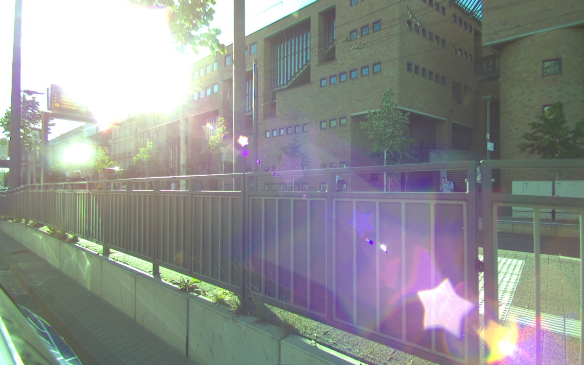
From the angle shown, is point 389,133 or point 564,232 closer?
point 564,232

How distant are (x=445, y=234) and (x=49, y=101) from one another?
11068mm

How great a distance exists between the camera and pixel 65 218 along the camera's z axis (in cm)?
518

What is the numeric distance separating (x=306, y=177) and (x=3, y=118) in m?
24.8

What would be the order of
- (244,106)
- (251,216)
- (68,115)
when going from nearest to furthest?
(244,106) → (68,115) → (251,216)

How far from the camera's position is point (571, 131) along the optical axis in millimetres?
17735

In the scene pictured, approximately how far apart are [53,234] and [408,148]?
80.7ft

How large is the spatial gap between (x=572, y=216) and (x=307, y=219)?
9373 millimetres

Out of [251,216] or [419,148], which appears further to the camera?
[419,148]

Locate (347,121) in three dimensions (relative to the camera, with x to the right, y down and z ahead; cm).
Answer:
(591, -577, 3001)

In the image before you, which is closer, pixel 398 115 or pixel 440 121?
pixel 398 115

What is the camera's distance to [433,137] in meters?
32.5

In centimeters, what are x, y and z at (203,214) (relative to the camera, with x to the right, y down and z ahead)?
(-454, 173, 1648)

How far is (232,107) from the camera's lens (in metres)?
2.42

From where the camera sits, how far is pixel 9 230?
28.5 ft

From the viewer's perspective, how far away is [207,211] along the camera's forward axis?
1862 cm

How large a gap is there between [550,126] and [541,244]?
14.8 metres

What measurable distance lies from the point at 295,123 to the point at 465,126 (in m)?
19.5

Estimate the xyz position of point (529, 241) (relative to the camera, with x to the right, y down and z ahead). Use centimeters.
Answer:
(611, 148, 767)

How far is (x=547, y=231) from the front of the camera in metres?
8.53

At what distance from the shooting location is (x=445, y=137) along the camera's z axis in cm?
3183

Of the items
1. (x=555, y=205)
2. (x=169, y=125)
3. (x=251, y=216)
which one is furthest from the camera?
(x=169, y=125)

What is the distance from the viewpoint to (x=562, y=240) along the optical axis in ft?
25.8
